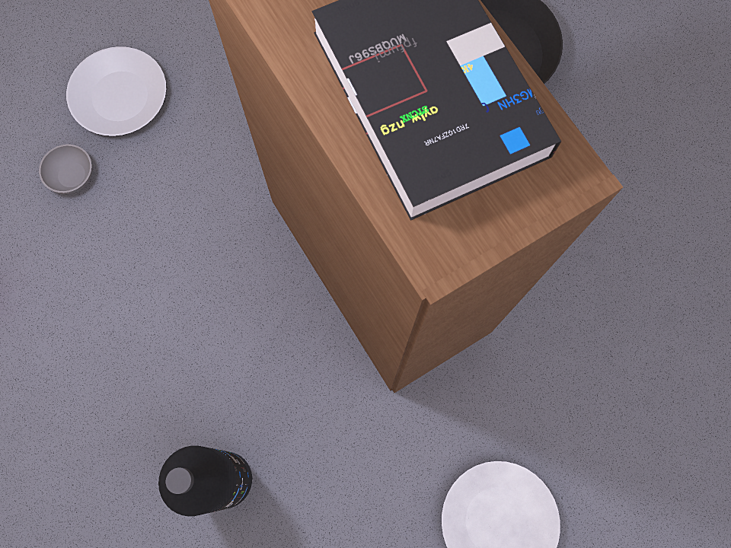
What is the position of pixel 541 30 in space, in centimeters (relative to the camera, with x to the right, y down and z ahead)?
(32.7, -45.4, 138.1)

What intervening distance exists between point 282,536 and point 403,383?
0.30m

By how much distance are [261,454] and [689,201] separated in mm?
857

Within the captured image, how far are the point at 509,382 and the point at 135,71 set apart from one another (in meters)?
0.87

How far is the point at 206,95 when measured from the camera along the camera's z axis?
1.36 m

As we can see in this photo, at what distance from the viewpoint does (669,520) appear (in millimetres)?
1165

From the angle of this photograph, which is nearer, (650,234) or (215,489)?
(215,489)

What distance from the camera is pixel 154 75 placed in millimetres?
1348

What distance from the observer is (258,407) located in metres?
1.21

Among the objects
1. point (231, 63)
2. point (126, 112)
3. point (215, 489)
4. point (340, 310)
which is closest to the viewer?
point (231, 63)

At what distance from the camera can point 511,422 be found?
1204mm

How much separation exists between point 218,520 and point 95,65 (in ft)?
2.73

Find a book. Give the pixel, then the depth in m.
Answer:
(435, 95), 0.607 m

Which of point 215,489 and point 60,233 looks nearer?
point 215,489

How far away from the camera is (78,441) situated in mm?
1190

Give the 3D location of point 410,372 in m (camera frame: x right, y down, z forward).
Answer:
(0.064, 0.139, 1.044)

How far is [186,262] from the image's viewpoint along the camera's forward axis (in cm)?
127.1

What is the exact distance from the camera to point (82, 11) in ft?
4.60

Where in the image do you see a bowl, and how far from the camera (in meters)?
[65,169], 1.311 meters
